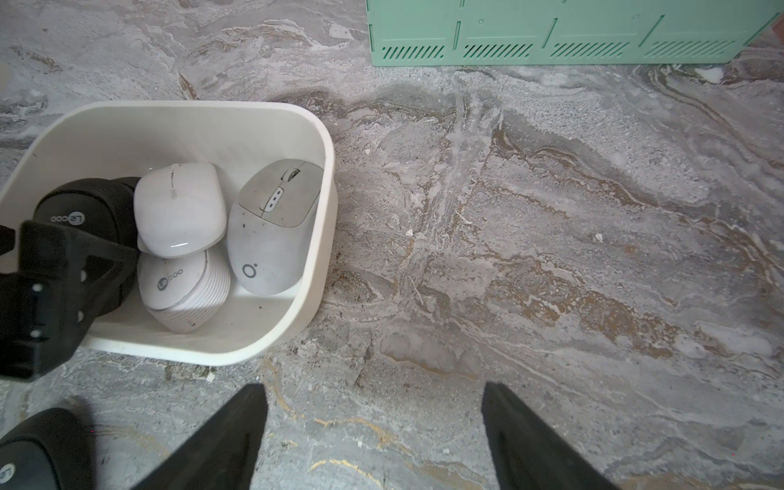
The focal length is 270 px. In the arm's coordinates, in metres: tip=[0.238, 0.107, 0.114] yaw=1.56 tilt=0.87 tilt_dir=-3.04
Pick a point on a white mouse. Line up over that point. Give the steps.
White mouse: at (273, 210)
Where the gripper would land: (396, 381)
Error right in the image ≈ -0.086 m
Error up in the image ≈ 0.106 m
Image right, in the arm's axes = (cos(yaw), sin(yaw)) = (cos(1.56), sin(1.56)) = (0.011, 1.000)
Image up, in the arm's axes = (-sin(yaw), cos(yaw)) = (-1.000, 0.011)
Move = error right × image right + error up × image up = -0.086 × (0.011, 1.000) + 0.106 × (-1.000, 0.011) = (-0.107, -0.085) m
Target = tip + move = (0.238, 0.107) + (-0.107, -0.085) = (0.131, 0.022) m
Distance to move = √((-0.107)² + (-0.085)²) = 0.137 m
Lined up to begin with (within 0.02 m)? 0.137 ≥ 0.02, so no
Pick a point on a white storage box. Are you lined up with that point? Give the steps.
White storage box: at (112, 140)
Where the gripper would land: (396, 381)
Error right in the image ≈ -0.242 m
Error up in the image ≈ 0.175 m
Image right, in the arm's axes = (cos(yaw), sin(yaw)) = (cos(1.56), sin(1.56)) = (0.011, 1.000)
Image up, in the arm's axes = (-sin(yaw), cos(yaw)) = (-1.000, 0.011)
Move = error right × image right + error up × image up = -0.242 × (0.011, 1.000) + 0.175 × (-1.000, 0.011) = (-0.178, -0.240) m
Target = tip + move = (0.238, 0.107) + (-0.178, -0.240) = (0.060, -0.133) m
Distance to move = √((-0.178)² + (-0.240)²) = 0.299 m
Lined up (within 0.02 m)? 0.299 ≥ 0.02, so no
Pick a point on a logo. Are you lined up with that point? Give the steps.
Logo: at (164, 279)
Where the gripper would land: (396, 381)
Error right in the image ≈ -0.165 m
Error up in the image ≈ 0.060 m
Image right, in the arm's axes = (cos(yaw), sin(yaw)) = (cos(1.56), sin(1.56)) = (0.011, 1.000)
Image up, in the arm's axes = (-sin(yaw), cos(yaw)) = (-1.000, 0.011)
Move = error right × image right + error up × image up = -0.165 × (0.011, 1.000) + 0.060 × (-1.000, 0.011) = (-0.062, -0.164) m
Target = tip + move = (0.238, 0.107) + (-0.062, -0.164) = (0.176, -0.057) m
Distance to move = √((-0.062)² + (-0.164)²) = 0.175 m
Lined up (within 0.02 m)? 0.175 ≥ 0.02, so no
